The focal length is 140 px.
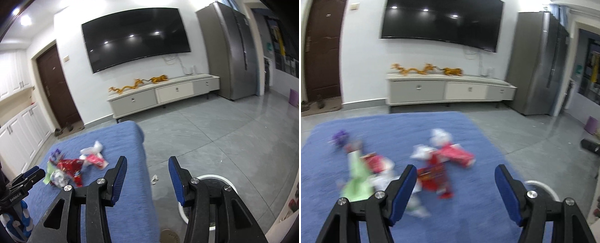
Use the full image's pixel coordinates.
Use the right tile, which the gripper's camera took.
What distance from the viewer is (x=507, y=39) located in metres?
1.875

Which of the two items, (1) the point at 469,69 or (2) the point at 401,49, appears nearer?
(2) the point at 401,49

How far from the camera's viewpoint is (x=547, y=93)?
77.79 inches

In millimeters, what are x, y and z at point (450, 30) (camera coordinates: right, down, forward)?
(-15, -1091, 1440)

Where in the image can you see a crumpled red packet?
(435,176)

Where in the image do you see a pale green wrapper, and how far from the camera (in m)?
(357, 176), 0.183 m

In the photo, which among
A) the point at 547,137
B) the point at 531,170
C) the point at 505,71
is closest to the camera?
the point at 531,170

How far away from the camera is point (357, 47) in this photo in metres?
1.142

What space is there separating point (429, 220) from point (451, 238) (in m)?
0.047

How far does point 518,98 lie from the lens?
6.715 ft

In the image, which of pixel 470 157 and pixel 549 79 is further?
pixel 549 79

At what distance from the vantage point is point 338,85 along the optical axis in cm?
160.7

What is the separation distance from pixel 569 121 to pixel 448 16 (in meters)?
3.225

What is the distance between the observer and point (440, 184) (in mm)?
232

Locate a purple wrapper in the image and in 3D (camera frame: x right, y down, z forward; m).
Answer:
(341,138), at (-0.283, 0.038, 0.279)

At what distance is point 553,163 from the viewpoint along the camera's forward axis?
1.056 m

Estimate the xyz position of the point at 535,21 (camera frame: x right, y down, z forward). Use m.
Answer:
(1.247, -1.551, 1.432)

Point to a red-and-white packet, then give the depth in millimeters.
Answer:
[458, 154], 299 millimeters

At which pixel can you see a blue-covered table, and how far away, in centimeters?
[435, 238], 15.8 centimeters

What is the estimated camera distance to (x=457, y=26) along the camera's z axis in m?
1.440

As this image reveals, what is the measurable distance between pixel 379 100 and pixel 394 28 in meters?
0.862

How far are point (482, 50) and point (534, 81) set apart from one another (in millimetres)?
877
